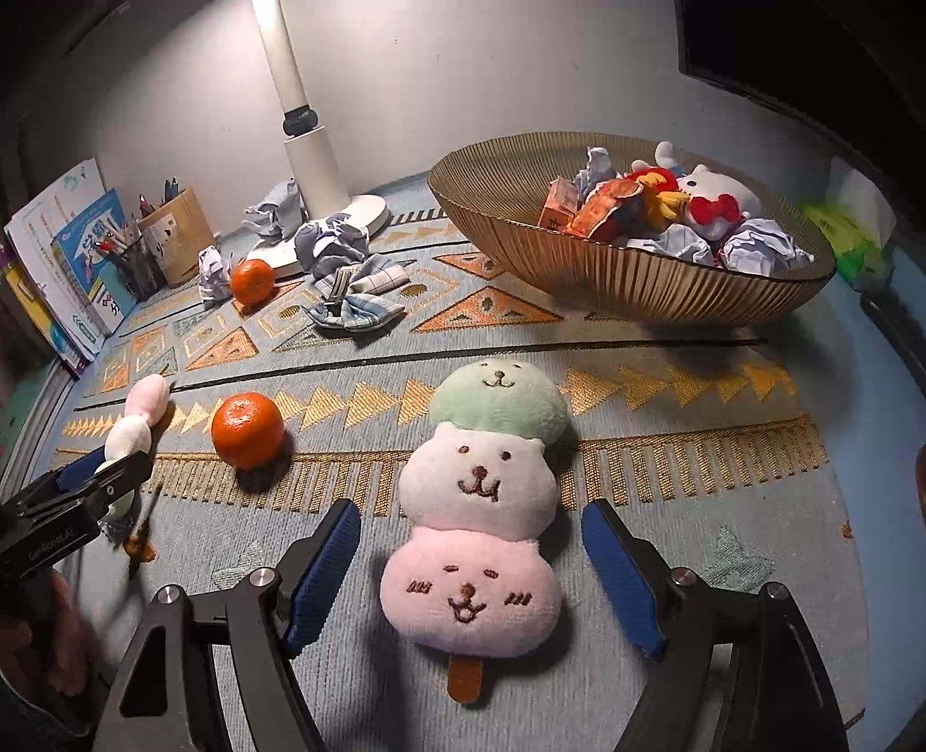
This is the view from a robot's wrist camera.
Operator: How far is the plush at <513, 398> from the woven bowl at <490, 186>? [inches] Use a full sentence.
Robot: The direct distance between the plush at <513, 398> and the woven bowl at <490, 186> works out to 8.3 inches.
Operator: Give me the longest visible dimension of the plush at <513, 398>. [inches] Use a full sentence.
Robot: In the real world, the longest dimension of the plush at <513, 398> is about 2.0 inches.
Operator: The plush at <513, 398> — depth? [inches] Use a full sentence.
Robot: In this image, the depth of the plush at <513, 398> is roughly 5.1 inches.
